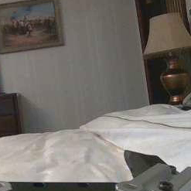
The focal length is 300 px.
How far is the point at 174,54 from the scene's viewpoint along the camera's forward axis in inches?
98.53

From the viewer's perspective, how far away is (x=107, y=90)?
12.354 ft

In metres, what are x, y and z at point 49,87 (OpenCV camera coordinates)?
(-0.561, -0.094, 3.638)

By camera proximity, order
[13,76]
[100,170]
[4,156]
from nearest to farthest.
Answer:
[100,170]
[4,156]
[13,76]

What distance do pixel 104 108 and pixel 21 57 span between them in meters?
1.177

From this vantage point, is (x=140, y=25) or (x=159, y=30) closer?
(x=159, y=30)

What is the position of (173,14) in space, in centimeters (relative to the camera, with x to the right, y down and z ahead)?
(60.0, -63.9, 249.5)

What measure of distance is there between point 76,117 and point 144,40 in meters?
1.213

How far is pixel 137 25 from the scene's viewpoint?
3.832 m

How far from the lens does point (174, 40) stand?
94.16 inches

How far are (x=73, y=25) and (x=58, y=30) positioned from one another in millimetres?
201

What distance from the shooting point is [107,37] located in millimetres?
3764

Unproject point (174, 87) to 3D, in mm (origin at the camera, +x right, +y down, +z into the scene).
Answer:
(604, -63, 2517)

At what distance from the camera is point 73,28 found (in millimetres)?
3691

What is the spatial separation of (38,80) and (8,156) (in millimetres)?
2583

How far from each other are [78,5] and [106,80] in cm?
97.0

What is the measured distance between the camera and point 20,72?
3573mm

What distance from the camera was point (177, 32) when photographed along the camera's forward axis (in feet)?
7.985

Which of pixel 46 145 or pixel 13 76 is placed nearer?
pixel 46 145

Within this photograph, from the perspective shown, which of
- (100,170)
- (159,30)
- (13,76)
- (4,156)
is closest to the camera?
(100,170)

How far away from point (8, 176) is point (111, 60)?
3.093m

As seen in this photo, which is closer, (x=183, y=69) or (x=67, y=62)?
(x=183, y=69)

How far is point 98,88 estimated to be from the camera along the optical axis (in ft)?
12.288
